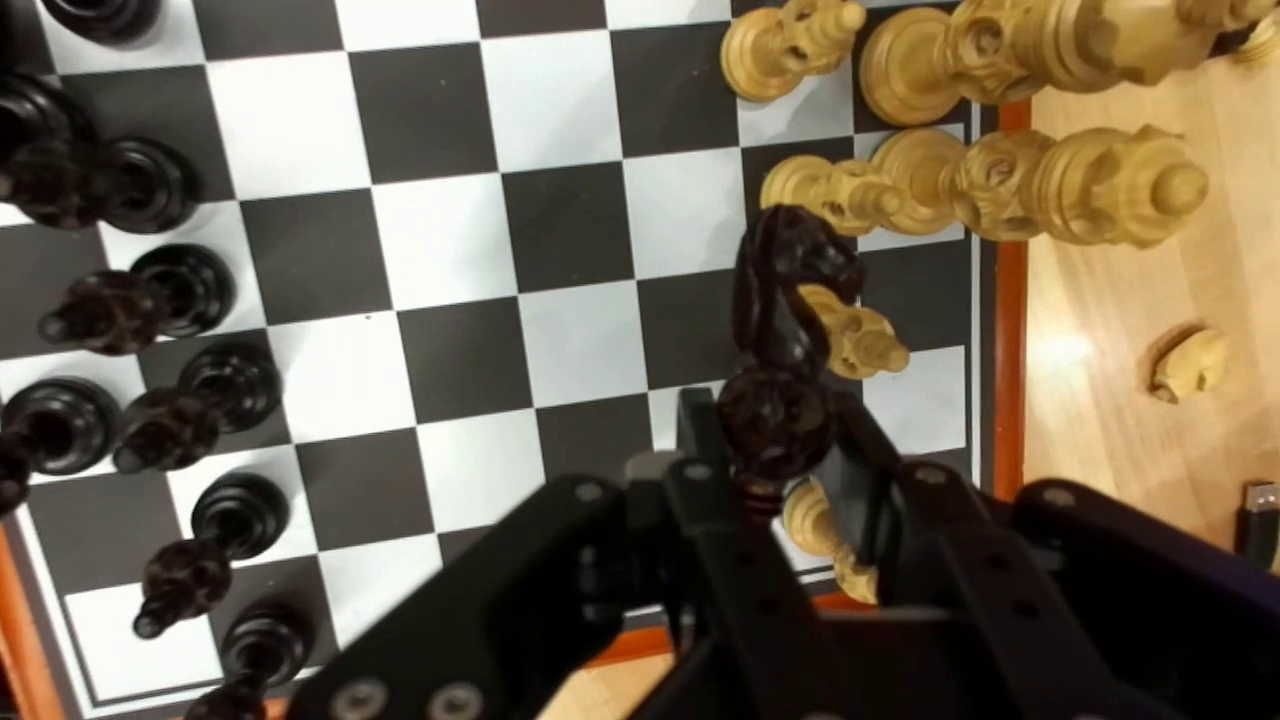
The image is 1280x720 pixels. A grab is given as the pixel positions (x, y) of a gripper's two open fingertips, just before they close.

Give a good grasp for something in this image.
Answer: [[139, 515], [271, 599]]

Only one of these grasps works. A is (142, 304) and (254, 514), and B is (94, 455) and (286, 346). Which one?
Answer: B

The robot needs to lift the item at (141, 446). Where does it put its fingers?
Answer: [[93, 470], [306, 357]]

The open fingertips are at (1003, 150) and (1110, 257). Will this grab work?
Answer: Yes

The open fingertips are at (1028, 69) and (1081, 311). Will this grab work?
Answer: Yes

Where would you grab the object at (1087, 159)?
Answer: [[1044, 272], [1095, 96]]

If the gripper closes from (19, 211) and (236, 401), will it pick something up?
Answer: No

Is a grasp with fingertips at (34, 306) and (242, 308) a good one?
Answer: Yes

